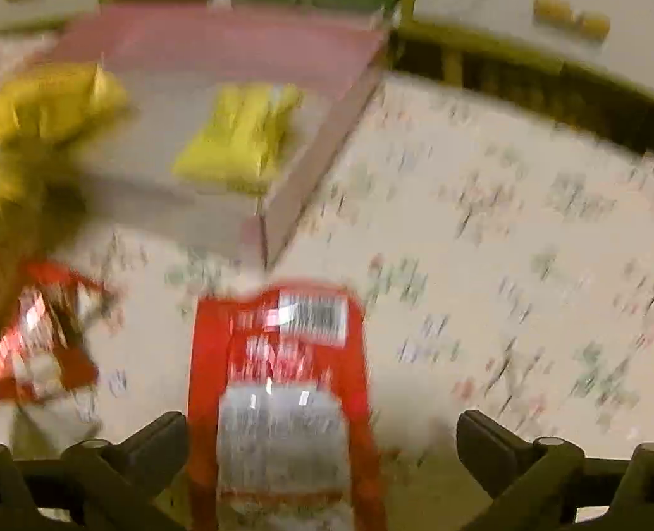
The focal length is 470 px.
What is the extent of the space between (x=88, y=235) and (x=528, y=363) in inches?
9.26

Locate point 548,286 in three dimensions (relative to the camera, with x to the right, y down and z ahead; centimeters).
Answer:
(11.6, 0.9, 22.7)

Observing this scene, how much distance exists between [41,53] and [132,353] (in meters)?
0.273

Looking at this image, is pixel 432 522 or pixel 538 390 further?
pixel 538 390

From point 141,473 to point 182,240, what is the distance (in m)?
0.150

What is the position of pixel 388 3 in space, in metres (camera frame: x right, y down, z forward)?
(0.091, -0.390, 0.617)

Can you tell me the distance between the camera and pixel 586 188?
0.280m

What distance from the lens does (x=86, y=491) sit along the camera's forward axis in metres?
0.066

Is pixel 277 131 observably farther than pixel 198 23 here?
No

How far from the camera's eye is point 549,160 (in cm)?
29.4

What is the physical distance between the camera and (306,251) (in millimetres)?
233

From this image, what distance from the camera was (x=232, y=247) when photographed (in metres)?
0.216

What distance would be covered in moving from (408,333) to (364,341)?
21 mm

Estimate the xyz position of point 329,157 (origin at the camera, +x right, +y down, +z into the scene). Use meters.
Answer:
(0.001, -0.062, 0.264)

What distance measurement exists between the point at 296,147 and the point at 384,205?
0.068 meters

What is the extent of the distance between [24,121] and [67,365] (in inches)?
6.25

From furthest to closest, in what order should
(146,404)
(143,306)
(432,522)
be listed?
(143,306)
(146,404)
(432,522)

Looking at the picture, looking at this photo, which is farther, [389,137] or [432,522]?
[389,137]

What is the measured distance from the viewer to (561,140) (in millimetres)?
312

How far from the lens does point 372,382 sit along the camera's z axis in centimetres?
19.2

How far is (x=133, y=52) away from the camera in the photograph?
0.365m

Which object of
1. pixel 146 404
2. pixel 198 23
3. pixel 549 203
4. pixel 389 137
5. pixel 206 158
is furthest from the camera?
pixel 198 23

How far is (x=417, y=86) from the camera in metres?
0.336
